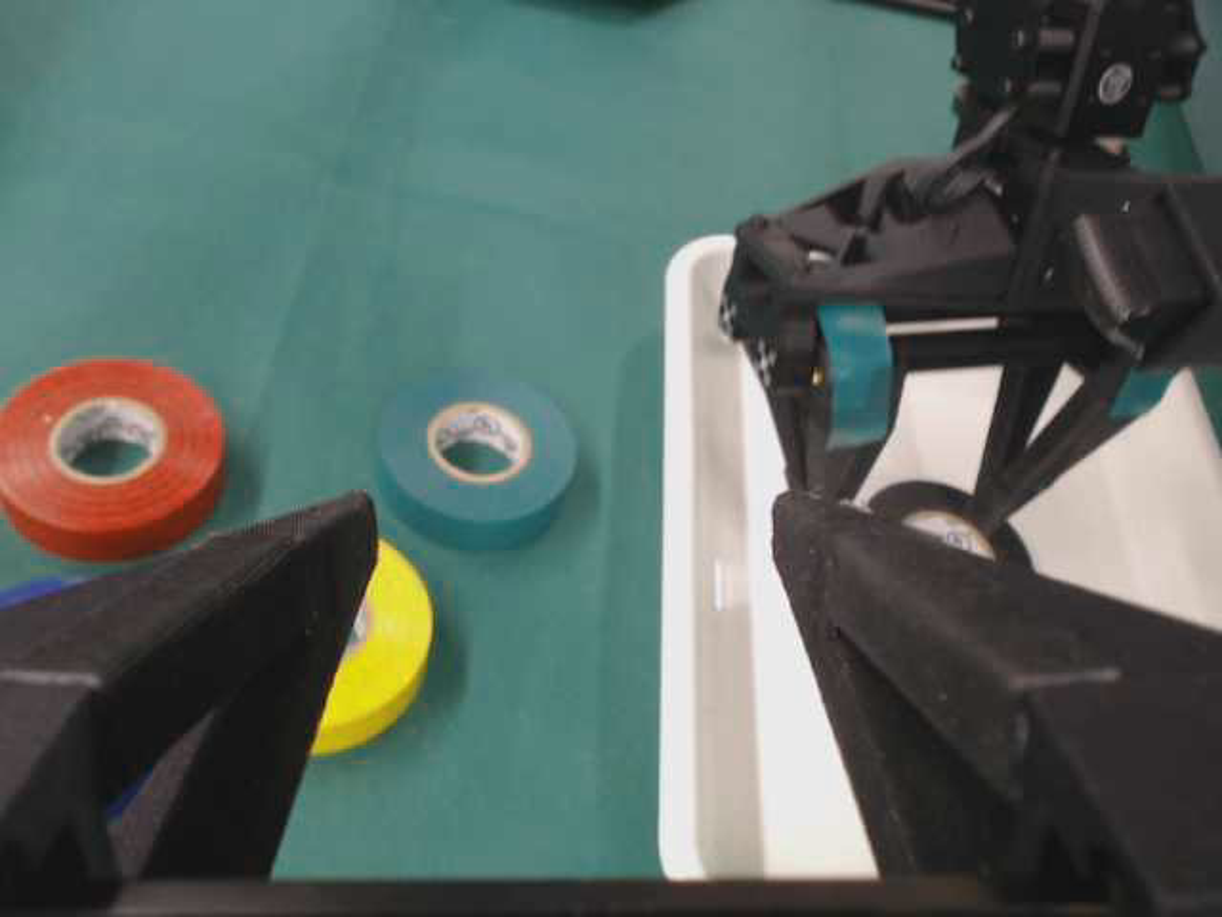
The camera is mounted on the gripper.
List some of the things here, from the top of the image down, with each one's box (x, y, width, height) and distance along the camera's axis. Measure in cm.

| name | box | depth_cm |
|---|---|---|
| white tray | [659, 237, 563, 642] | 39.2 |
| teal tape roll | [819, 302, 75, 147] | 32.5 |
| red tape roll | [0, 359, 225, 203] | 38.8 |
| blue tape roll | [380, 371, 197, 177] | 41.8 |
| teal tape roll | [1111, 371, 63, 49] | 32.5 |
| yellow tape roll | [311, 541, 122, 214] | 37.3 |

